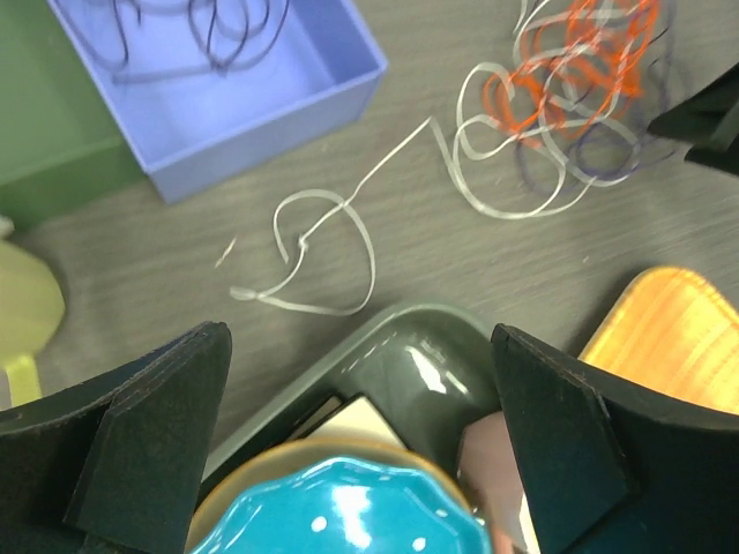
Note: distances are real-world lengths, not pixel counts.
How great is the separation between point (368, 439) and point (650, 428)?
0.244m

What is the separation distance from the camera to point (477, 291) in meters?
0.375

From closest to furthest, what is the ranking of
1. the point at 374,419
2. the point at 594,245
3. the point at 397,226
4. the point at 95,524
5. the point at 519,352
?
the point at 95,524 → the point at 519,352 → the point at 374,419 → the point at 397,226 → the point at 594,245

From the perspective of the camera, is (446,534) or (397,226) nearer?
(446,534)

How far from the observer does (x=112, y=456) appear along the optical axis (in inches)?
3.18

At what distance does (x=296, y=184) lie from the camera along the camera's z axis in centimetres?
34.9

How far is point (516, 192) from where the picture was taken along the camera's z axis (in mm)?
398

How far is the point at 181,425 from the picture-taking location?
4.34 inches

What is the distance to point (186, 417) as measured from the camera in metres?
0.113

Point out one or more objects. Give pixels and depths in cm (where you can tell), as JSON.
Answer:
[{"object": "white strand", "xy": [329, 248]}, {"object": "tray", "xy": [422, 346], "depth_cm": 34.9}]

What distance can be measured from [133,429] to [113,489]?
11 millimetres

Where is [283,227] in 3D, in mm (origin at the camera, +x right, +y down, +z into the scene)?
(-66, -39, 342)

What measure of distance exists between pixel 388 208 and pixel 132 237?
0.623ft

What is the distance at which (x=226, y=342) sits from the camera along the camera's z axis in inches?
5.84

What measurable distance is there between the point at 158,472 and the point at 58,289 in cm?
23.5

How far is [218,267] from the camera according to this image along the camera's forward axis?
326mm

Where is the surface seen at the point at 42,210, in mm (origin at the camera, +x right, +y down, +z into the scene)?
(-208, -44, 284)

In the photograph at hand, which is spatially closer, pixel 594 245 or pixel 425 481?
pixel 425 481
